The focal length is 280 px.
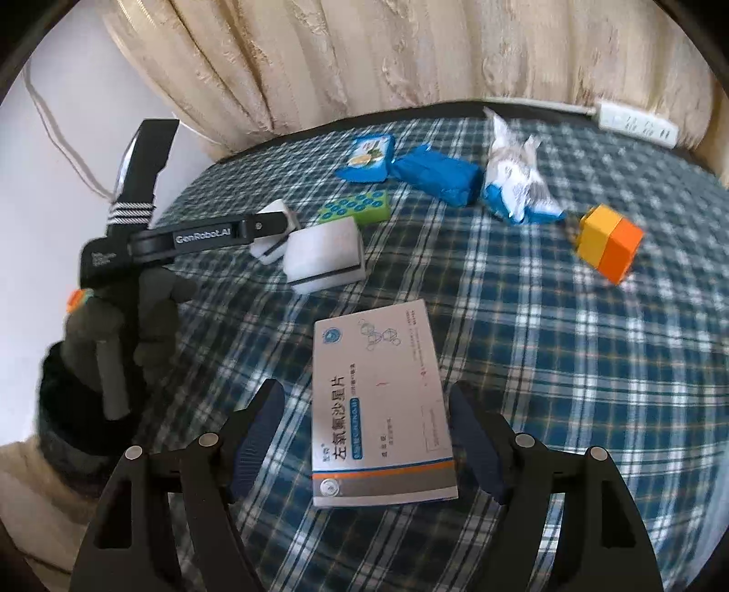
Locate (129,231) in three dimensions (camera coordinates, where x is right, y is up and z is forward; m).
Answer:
(-0.142, 0.047, 0.120)

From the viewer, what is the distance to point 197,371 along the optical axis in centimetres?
19.7

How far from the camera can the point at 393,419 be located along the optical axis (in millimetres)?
111

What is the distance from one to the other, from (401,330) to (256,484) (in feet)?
0.403

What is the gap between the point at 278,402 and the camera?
10.5 centimetres

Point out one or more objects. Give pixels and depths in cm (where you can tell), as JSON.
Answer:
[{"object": "yellow-and-orange toy brick", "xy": [611, 244]}, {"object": "blue-green plaid tablecloth", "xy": [569, 364], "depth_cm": 11.9}, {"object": "white rectangular medicine box", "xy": [380, 406], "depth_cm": 11.6}]

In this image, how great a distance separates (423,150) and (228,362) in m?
0.261

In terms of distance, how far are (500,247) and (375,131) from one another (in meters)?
0.311

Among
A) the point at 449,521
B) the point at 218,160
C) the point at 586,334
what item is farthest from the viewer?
the point at 218,160

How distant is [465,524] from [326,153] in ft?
1.449

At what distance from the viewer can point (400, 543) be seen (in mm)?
96

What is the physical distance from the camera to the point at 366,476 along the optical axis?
0.324 feet

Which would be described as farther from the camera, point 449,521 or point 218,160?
point 218,160

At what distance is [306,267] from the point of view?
0.180 meters

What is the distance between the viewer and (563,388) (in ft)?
0.373

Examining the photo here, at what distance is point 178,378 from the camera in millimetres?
200

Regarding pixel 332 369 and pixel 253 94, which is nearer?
pixel 332 369

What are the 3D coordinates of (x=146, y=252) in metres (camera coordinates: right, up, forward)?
(-0.129, 0.033, 0.126)
